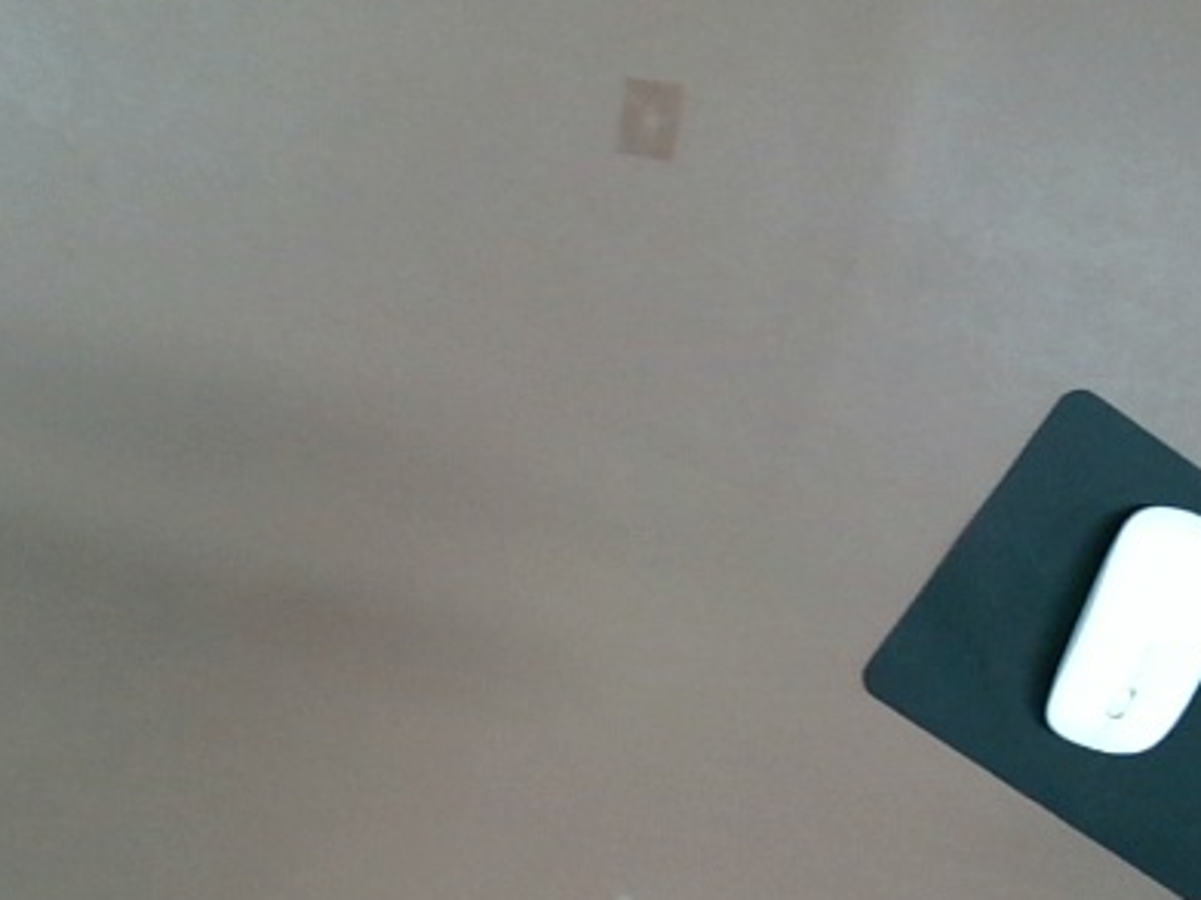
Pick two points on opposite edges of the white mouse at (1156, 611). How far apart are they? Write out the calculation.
True span ≈ 11.2 cm
Edges: (1101, 750), (1195, 513)
Span in pixels = √((1195 − 1101)² + (750 − 513)²) = 255 px
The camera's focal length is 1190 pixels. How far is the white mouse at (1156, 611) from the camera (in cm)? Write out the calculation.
Distance = focal length × true span / span in pixels = 1190 × 11.2 / 255 = 52.3 cm
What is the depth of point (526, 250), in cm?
50.0
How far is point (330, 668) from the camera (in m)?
0.549
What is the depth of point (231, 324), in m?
0.511
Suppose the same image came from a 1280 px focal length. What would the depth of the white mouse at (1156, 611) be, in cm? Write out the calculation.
Distance = focal length × true span / span in pixels = 1280 × 11.2 / 255 = 56.2 cm
